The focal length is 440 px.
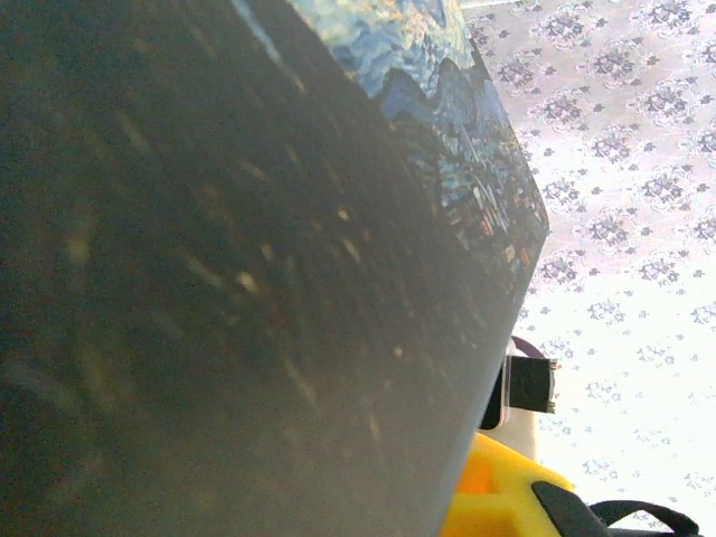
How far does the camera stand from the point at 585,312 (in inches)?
24.98

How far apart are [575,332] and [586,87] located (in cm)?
35.2

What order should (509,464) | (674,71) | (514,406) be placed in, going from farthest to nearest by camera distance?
(674,71) → (514,406) → (509,464)

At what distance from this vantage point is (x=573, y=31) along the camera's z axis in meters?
0.620

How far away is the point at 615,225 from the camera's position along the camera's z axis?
61.9 centimetres

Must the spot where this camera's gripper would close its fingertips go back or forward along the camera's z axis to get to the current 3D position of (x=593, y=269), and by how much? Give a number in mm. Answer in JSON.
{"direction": "forward", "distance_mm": 536}

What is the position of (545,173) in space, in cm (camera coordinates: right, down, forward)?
(26.6, -13.9, 64.0)

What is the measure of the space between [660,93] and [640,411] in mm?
445

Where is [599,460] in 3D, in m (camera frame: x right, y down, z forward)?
(0.346, 0.281, 0.638)

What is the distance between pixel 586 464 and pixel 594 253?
313 mm

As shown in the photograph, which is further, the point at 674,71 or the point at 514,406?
the point at 674,71

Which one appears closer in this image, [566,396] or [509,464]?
[509,464]

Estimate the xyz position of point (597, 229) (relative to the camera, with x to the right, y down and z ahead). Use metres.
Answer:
(0.336, -0.056, 0.625)

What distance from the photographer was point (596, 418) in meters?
0.636

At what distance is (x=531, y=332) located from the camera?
0.656m

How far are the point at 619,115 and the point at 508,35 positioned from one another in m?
0.198

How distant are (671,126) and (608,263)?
20.2 cm

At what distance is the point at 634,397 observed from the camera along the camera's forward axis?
2.039 feet

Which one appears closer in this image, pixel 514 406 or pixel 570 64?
pixel 514 406

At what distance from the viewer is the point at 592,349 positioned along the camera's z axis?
24.97 inches

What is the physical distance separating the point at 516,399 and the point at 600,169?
0.545m

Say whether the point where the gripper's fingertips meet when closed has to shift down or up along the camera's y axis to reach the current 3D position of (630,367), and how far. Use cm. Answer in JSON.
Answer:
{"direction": "down", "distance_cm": 10.6}

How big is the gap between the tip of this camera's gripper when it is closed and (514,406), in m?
0.120

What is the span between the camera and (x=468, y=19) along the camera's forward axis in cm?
65.8

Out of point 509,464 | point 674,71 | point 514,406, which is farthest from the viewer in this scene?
point 674,71

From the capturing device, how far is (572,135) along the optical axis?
62.8cm

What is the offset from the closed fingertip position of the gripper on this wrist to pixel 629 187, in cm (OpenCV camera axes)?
(37.2, -15.0, 51.9)
